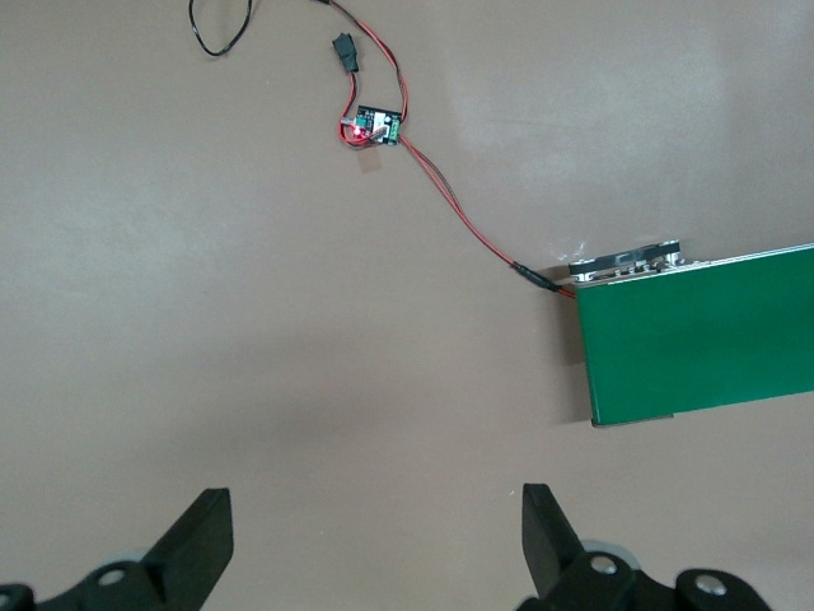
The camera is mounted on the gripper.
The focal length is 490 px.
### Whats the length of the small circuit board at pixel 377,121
Approx. 4.9cm.

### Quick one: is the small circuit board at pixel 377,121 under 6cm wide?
Yes.

